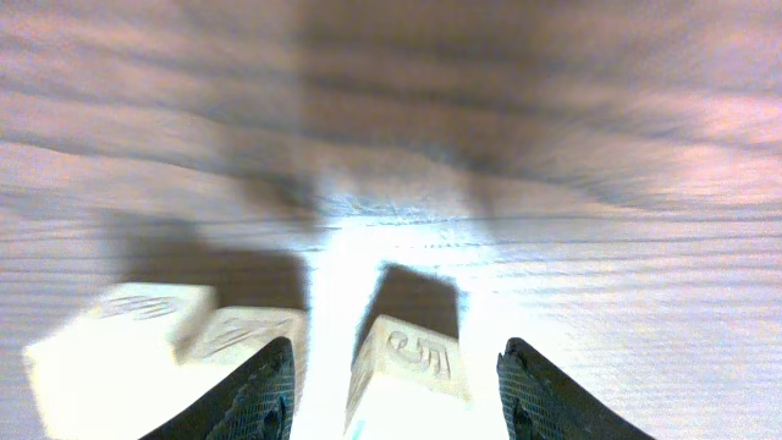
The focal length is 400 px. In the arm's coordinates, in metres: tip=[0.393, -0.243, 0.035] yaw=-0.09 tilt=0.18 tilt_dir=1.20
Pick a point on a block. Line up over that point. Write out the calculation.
Block: at (408, 395)
Going straight down, the gripper lands at: (385, 295)
Gap right in the picture ≈ 0.005 m
Gap up in the picture ≈ -0.012 m
Picture right, in the arm's axes = (cos(yaw), sin(yaw)) = (cos(-0.09), sin(-0.09)) = (0.996, -0.090)
Picture up, in the arm's axes = (-sin(yaw), cos(yaw)) = (0.090, 0.996)
Move = gap right × picture right + gap up × picture up = 0.005 × (0.996, -0.090) + (-0.012) × (0.090, 0.996) = (0.004, -0.012) m
Target = tip + move = (0.393, -0.243) + (0.004, -0.012) = (0.397, -0.255) m
Distance to move = √(0.004² + (-0.012)²) = 0.013 m
Lined up before moving (within 0.02 m)? 0.013 < 0.02, so yes
